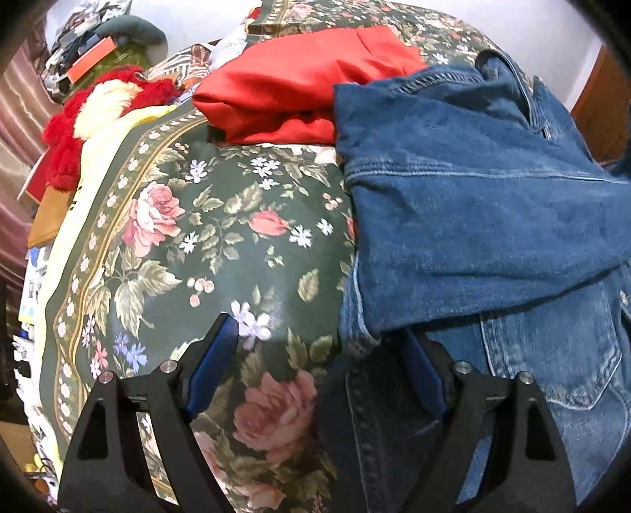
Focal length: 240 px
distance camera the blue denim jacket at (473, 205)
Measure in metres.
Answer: That's 0.116 m.
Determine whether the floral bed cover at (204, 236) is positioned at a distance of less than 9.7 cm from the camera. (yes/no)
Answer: No
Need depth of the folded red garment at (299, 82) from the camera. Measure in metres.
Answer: Depth: 0.161 m.
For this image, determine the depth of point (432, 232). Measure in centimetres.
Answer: Roughly 11.5 cm from the viewpoint.
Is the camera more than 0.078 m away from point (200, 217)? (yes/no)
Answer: Yes
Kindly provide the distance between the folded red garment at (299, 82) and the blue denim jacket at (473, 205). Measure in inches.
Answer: Roughly 6.3 in.
